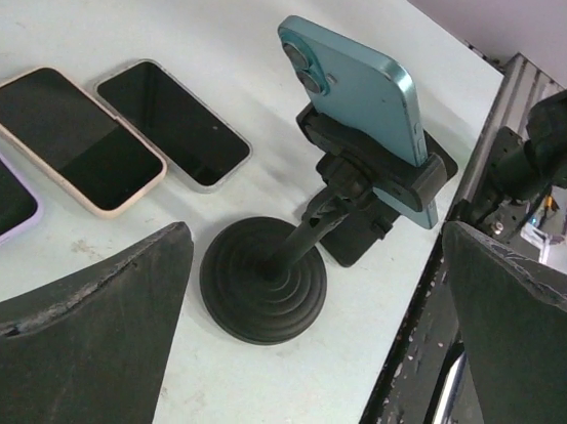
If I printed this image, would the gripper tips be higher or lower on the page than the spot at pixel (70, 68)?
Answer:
lower
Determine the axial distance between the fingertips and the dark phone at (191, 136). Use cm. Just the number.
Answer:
21.9
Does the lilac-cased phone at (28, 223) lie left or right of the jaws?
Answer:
left
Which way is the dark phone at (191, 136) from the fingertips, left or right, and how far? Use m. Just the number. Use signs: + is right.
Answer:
-0.120
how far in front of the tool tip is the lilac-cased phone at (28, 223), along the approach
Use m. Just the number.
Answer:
0.104
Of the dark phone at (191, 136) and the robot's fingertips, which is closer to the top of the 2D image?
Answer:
the dark phone at (191, 136)
